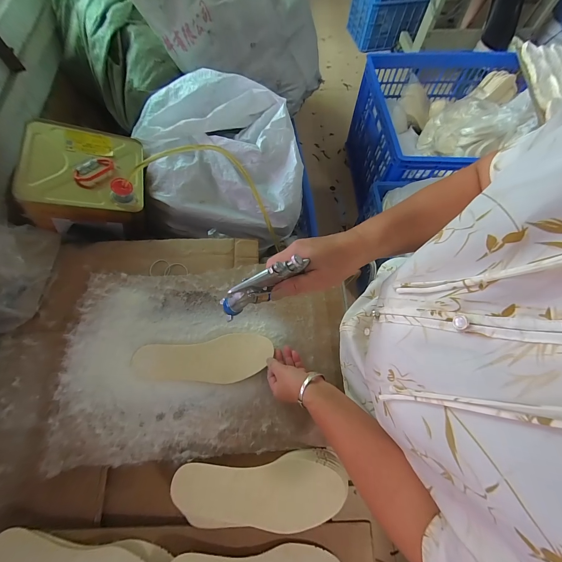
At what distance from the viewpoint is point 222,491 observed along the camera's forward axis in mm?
400

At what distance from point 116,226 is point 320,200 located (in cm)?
118.8

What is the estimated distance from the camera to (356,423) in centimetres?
34.6

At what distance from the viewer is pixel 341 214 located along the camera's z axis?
1.53 meters

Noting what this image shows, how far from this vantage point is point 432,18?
168.0 centimetres

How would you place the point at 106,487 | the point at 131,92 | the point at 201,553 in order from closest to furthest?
the point at 201,553 → the point at 106,487 → the point at 131,92

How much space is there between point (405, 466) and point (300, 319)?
31.2 cm

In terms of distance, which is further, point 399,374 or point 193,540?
point 193,540

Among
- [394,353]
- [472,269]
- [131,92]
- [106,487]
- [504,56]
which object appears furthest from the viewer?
[504,56]

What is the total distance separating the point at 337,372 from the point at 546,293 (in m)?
0.39

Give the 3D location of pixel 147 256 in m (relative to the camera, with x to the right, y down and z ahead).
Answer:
(-0.316, -0.058, 0.609)

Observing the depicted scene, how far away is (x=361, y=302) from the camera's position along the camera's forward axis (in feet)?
1.59

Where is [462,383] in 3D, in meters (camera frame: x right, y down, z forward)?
(0.141, 0.080, 0.200)

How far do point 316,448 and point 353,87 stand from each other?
2.36 m

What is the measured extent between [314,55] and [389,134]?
43.1cm

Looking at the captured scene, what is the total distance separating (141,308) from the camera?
53.7cm

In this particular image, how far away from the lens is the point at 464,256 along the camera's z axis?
0.747ft

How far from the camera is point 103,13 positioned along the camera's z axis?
0.79 m

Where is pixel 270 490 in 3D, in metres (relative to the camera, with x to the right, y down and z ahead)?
(-0.017, 0.334, 0.408)

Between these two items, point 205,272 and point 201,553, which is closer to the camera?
point 201,553

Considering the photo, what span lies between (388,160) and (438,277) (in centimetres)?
109.7

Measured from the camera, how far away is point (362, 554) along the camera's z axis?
433mm

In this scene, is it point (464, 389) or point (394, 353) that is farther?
point (394, 353)
